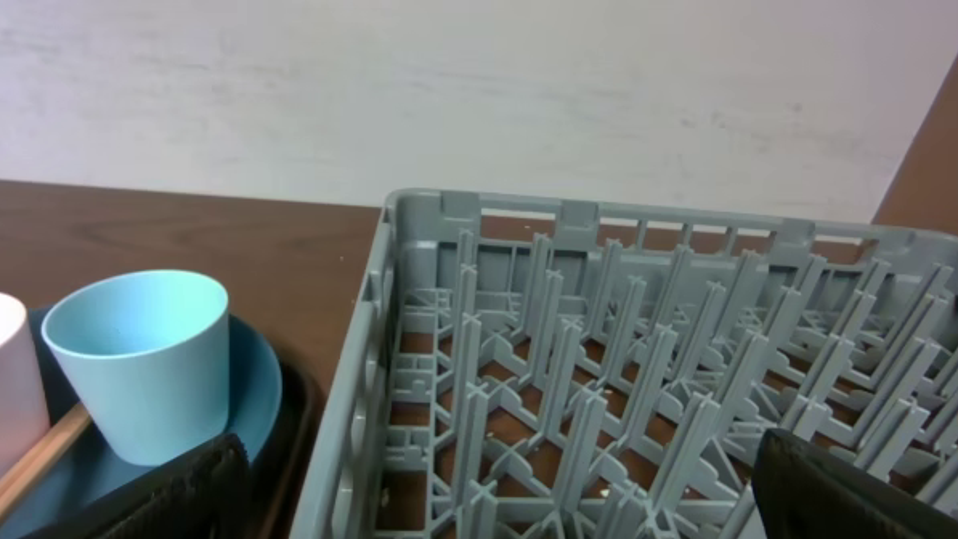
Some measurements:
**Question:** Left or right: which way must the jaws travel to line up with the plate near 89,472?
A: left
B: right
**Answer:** A: left

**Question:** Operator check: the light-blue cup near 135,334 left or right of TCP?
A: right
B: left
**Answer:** B: left

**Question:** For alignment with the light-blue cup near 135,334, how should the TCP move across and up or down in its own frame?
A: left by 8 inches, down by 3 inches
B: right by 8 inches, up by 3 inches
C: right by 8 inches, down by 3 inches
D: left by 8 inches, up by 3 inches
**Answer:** A: left by 8 inches, down by 3 inches

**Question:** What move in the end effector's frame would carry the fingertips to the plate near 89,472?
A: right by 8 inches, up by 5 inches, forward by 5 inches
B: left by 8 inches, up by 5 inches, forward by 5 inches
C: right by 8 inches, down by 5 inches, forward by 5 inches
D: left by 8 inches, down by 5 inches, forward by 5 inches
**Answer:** D: left by 8 inches, down by 5 inches, forward by 5 inches

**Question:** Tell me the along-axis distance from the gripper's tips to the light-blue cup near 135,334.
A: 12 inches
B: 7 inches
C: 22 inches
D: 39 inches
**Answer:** B: 7 inches

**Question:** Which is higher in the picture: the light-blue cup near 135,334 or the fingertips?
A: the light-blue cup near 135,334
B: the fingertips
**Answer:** A: the light-blue cup near 135,334

